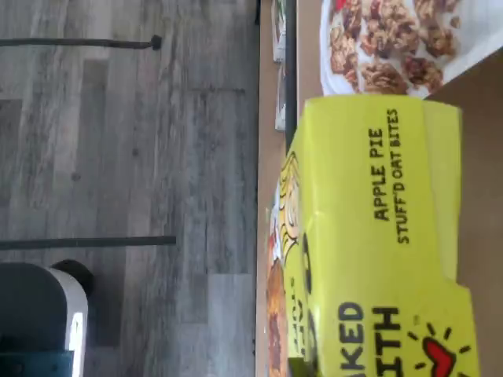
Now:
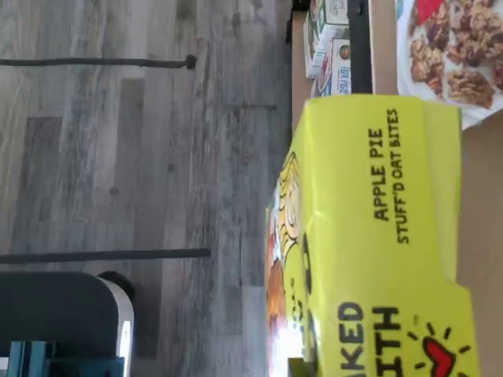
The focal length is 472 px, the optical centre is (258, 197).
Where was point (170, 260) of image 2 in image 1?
[133, 247]
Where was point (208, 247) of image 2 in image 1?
[173, 234]
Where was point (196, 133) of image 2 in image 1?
[162, 117]
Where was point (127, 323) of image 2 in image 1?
[79, 314]
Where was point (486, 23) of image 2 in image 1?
[393, 10]
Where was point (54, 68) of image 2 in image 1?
[14, 49]
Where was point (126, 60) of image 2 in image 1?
[89, 41]
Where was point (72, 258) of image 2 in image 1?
[33, 246]
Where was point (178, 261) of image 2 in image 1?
[142, 249]
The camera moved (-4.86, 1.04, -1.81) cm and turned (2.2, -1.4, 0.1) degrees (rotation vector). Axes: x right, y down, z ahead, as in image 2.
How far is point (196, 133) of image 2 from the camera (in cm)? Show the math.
Same point in image 1: (162, 117)
Lens distortion: small
Corrected for the turn = (162, 117) rotated by (-2.2, 1.4, -0.1) degrees = (174, 136)
Parallax in x = 174 − 196 = -22 px
Pixels from centre = 174 − 258 = -84 px
Depth = (focal length × move right − pixels from centre × move ahead) ÷ parallax = (472 × (-4.86) − (-84) × (-1.81)) ÷ (-22) = (-2293.92 − 152.04) ÷ (-22) = -2445.96 ÷ (-22) = 111.2 cm
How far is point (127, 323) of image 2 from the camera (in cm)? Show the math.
Same point in image 1: (79, 314)
Lens distortion: small
Corrected for the turn = (79, 314) rotated by (-2.2, 1.4, -0.1) degrees = (91, 333)
Parallax in x = 91 − 127 = -36 px
Pixels from centre = 91 − 258 = -167 px
Depth = (focal length × move right − pixels from centre × move ahead) ÷ parallax = (472 × (-4.86) − (-167) × (-1.81)) ÷ (-36) = (-2293.92 − 302.27) ÷ (-36) = -2596.19 ÷ (-36) = 72.1 cm
